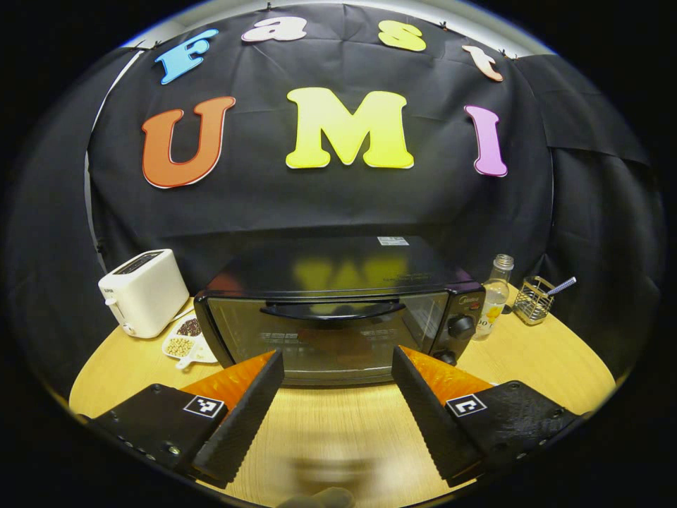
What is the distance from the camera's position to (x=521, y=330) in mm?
366

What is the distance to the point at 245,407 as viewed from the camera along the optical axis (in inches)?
2.80

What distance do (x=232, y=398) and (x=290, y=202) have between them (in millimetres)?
560

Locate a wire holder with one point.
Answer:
[534, 300]

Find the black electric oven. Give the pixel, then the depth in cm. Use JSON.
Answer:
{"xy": [336, 310], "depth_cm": 21.0}

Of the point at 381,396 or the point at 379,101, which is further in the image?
the point at 379,101

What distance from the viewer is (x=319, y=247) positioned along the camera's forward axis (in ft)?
1.184

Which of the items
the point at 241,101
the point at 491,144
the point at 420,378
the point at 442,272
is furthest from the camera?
the point at 491,144

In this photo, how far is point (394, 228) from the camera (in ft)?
2.041

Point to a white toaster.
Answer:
[144, 293]

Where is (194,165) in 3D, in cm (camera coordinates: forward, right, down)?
(49.7, -40.9, -28.7)

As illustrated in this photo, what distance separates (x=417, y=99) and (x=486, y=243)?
593mm

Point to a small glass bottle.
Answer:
[494,296]

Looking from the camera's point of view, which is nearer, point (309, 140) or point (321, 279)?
point (321, 279)

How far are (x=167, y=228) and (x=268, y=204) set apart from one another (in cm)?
32.7

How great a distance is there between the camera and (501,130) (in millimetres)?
533

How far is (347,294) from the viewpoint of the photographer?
0.732 ft

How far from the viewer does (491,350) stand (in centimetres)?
33.3

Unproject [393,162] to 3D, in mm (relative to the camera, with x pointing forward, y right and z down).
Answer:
(581, 154, -296)

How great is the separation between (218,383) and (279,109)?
0.684 metres

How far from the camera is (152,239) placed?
1.695 feet
